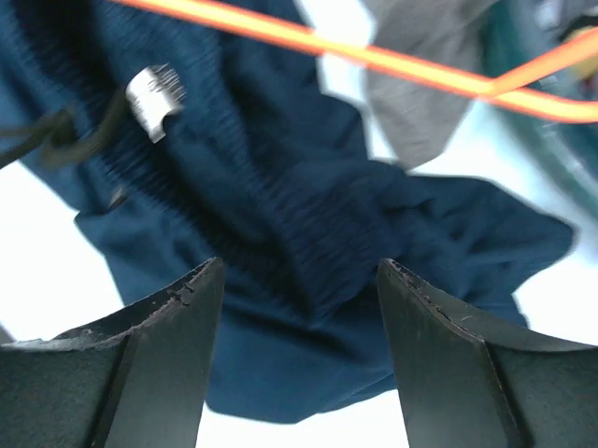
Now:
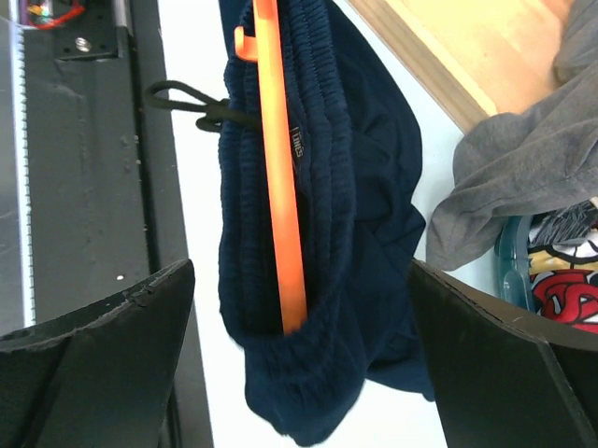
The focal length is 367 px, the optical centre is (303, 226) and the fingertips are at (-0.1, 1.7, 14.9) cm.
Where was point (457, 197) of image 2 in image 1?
[388, 27]
